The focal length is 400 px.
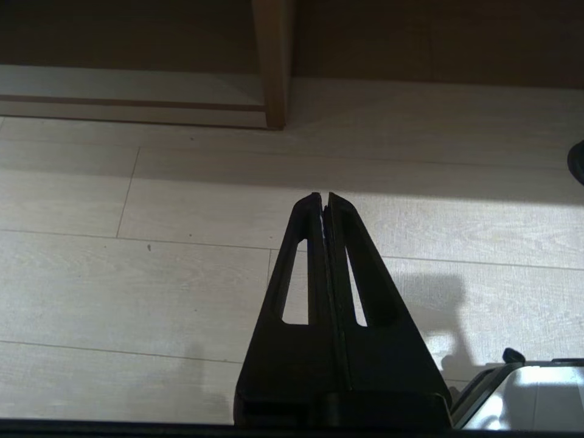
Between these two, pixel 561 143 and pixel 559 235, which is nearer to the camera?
pixel 559 235

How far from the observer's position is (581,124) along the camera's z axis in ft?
2.57

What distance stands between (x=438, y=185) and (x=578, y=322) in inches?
12.68

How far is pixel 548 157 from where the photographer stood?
29.95 inches

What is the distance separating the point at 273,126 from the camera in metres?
0.79

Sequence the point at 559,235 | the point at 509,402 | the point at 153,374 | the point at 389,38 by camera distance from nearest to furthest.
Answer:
1. the point at 509,402
2. the point at 153,374
3. the point at 559,235
4. the point at 389,38

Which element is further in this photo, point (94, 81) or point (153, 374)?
point (94, 81)

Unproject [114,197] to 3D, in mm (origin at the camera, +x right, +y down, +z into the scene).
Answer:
(-341, -42, 755)

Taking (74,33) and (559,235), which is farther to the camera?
(74,33)

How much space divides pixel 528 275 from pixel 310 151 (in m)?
0.45

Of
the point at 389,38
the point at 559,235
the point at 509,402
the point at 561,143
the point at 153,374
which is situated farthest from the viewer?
the point at 389,38

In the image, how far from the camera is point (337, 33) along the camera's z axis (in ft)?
2.90

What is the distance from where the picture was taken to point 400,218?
2.383 ft

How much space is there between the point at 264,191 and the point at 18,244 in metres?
0.47

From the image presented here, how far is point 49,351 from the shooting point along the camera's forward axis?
65.3 centimetres

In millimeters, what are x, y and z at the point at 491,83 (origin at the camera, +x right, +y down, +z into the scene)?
(416, -282, 825)

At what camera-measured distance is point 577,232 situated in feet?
2.32

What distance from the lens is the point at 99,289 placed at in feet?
2.26

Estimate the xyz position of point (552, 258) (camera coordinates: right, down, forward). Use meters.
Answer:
(0.456, 0.070, 0.690)

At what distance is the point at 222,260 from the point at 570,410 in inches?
20.55

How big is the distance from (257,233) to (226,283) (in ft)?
0.34

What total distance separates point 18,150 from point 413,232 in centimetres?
79.9

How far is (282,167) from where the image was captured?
771 mm
